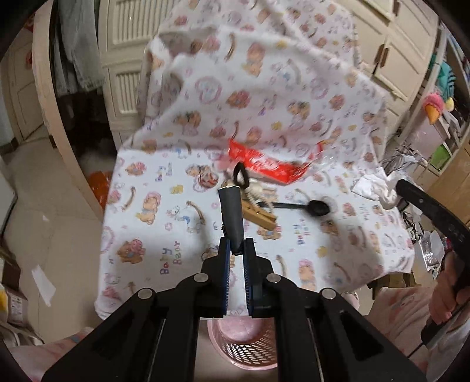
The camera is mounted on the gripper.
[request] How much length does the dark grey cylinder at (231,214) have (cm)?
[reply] I'd say 5.0 cm.
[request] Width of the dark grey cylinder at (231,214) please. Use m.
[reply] Somewhere near 0.015 m.
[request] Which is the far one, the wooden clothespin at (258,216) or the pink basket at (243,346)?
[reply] The pink basket lies farther out.
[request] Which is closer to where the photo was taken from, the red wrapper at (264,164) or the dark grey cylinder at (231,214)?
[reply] The closer one is the dark grey cylinder.
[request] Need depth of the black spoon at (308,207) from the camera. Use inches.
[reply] Looks like 9.9 in.
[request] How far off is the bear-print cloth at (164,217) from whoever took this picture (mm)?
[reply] Somewhere near 206 mm.
